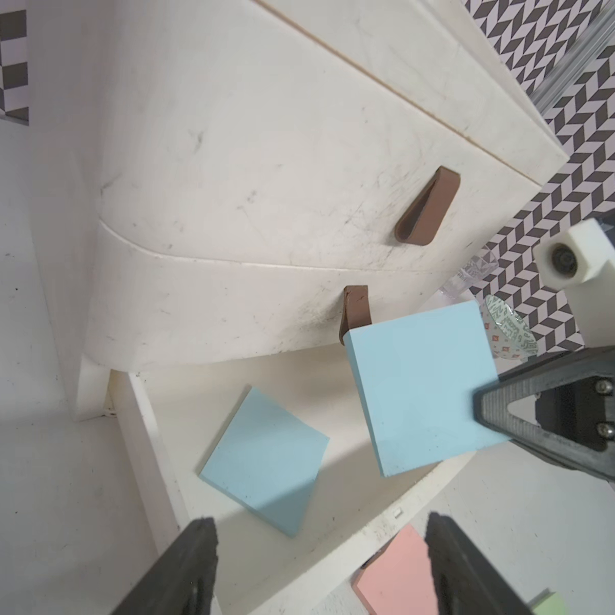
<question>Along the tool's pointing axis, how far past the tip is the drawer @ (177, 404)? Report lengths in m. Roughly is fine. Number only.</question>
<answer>0.14</answer>
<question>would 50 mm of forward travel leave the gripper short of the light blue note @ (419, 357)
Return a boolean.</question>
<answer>true</answer>
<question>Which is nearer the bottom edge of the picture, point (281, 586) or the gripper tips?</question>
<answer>point (281, 586)</answer>
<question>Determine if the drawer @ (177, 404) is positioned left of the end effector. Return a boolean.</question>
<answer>true</answer>
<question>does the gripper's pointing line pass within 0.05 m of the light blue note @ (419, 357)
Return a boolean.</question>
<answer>false</answer>
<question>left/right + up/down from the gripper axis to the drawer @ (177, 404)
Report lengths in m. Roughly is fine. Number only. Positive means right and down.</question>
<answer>-0.10, 0.08</answer>
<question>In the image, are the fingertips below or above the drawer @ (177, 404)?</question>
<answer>below</answer>
